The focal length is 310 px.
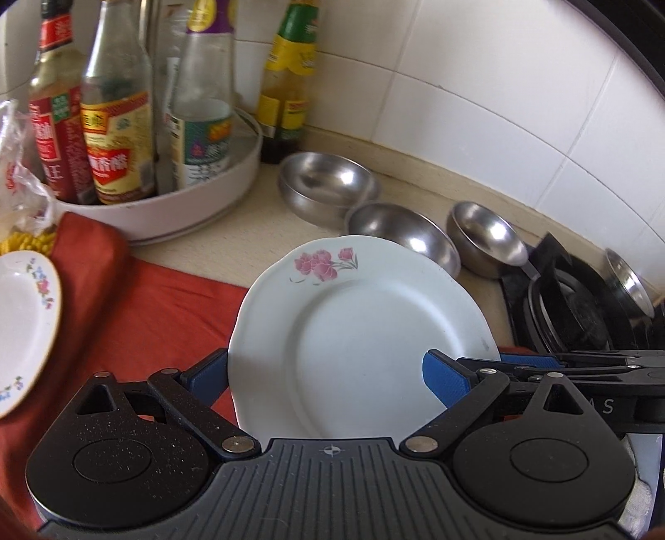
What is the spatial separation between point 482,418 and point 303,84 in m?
0.400

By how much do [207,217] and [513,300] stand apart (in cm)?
37.2

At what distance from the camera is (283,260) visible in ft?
0.559

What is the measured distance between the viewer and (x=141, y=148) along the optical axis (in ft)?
0.691

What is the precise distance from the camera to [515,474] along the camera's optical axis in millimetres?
45

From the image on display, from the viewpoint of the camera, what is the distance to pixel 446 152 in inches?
17.43

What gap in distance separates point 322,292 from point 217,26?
21.9 centimetres

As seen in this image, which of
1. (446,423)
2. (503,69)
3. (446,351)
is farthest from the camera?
(503,69)

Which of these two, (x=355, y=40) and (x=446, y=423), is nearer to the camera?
(x=446, y=423)

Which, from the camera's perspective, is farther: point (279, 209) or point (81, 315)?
point (279, 209)

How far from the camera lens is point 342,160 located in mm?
365

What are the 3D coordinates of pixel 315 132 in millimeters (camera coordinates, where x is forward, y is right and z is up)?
(442, -24, 229)

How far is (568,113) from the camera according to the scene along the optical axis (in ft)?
1.092

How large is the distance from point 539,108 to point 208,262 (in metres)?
0.511

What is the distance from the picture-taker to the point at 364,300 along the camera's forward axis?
0.604 ft

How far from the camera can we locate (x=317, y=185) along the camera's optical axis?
351mm

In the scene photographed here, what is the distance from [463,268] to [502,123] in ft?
0.821

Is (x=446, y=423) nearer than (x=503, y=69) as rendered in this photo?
Yes

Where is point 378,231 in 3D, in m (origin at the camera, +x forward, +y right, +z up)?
(0.301, 0.047, 0.048)

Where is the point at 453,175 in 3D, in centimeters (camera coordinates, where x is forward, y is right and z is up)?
(45.9, 19.9, 17.2)

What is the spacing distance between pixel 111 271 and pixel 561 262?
0.542 metres

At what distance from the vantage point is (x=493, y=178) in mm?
455

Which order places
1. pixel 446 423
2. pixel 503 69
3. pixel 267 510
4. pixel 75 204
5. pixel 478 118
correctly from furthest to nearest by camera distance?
pixel 478 118 > pixel 503 69 > pixel 75 204 > pixel 446 423 > pixel 267 510
